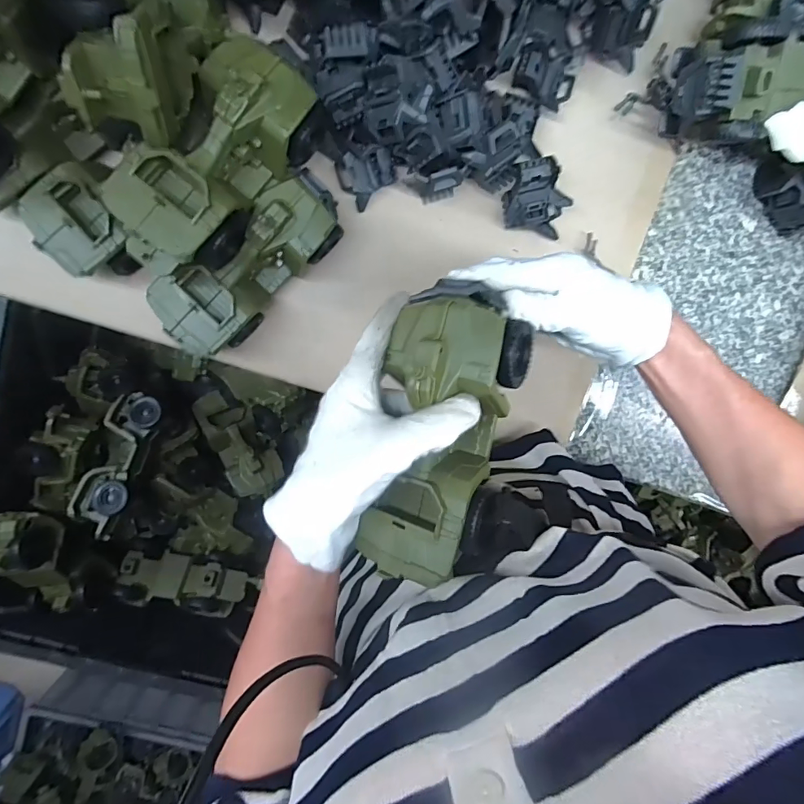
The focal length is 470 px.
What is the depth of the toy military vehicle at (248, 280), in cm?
43.8
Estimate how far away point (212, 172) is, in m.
0.333
